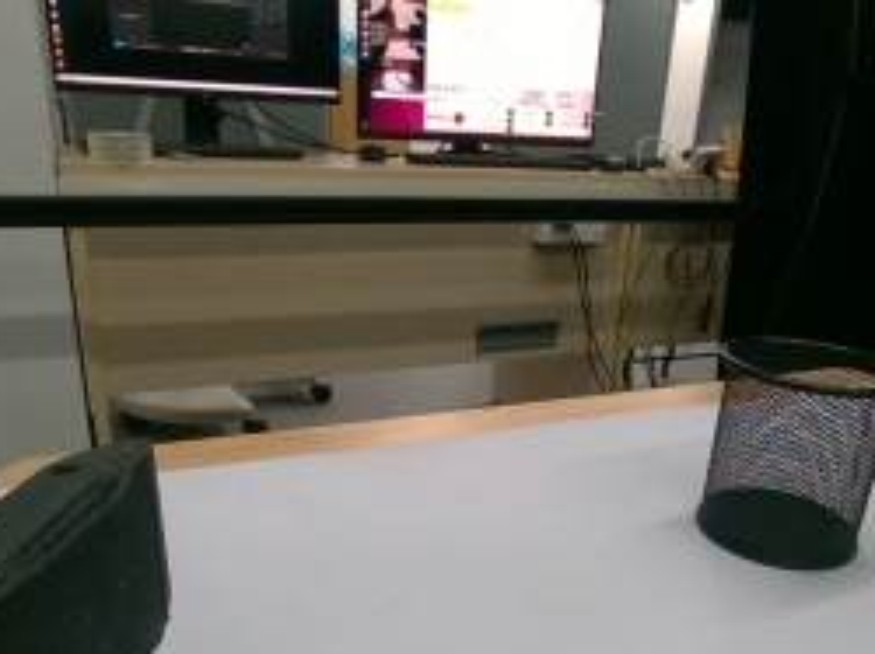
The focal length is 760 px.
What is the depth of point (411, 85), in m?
1.776
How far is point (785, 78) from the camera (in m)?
1.440
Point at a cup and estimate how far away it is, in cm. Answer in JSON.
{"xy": [803, 452], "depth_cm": 36.2}
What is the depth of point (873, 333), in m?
1.604
